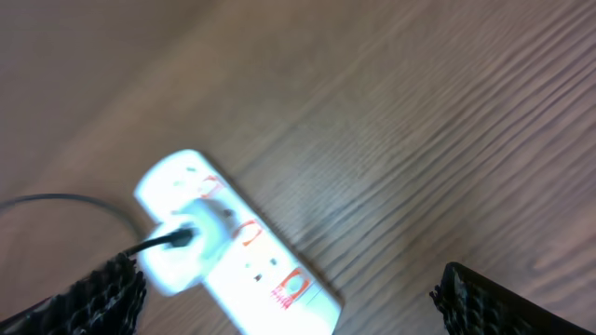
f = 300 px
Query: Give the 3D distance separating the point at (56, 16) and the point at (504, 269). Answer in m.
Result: About 0.561 metres.
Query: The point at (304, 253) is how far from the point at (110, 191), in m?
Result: About 0.216 metres.
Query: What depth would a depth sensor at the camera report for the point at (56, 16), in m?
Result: About 0.386 metres.
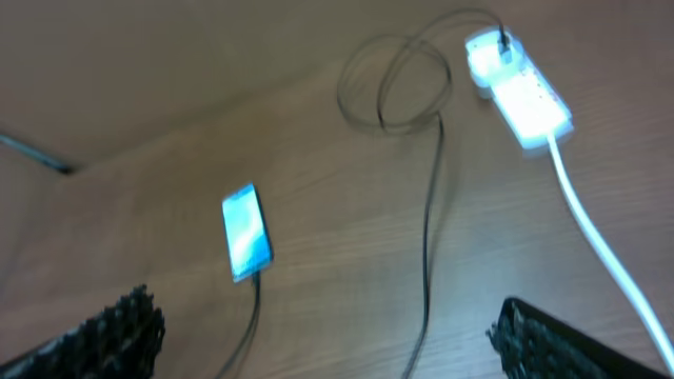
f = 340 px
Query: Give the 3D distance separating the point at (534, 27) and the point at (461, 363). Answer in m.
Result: About 0.502 metres.
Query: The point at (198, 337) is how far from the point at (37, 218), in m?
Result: About 0.750 metres.
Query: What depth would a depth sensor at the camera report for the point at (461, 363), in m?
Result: About 0.364 metres.
